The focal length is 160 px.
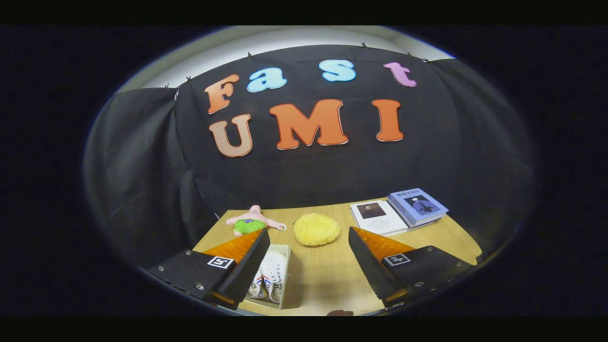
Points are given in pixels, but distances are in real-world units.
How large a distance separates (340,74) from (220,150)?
80.5 cm

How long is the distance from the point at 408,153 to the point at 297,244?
76.7 centimetres

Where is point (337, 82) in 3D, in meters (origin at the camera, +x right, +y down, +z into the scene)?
(0.138, -0.530, 0.619)

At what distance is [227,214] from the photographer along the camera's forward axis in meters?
0.839

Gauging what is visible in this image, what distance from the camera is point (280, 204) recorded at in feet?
2.931

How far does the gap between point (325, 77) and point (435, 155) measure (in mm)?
803

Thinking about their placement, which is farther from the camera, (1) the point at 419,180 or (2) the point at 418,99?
(1) the point at 419,180

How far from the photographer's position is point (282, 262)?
32.1cm

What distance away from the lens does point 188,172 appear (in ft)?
2.762

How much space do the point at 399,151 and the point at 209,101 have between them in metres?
1.135

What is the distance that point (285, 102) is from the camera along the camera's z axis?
67.4 centimetres

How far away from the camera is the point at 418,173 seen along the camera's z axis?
2.510 feet

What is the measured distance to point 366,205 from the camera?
73.5 centimetres

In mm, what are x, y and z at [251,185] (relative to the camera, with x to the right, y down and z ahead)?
(-335, 56, 859)

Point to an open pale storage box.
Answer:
[287, 280]

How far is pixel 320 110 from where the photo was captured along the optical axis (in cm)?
68.3

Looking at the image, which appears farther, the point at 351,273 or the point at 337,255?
the point at 337,255

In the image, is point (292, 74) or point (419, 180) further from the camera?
point (419, 180)

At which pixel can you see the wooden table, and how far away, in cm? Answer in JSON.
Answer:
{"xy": [328, 280], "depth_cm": 36.6}
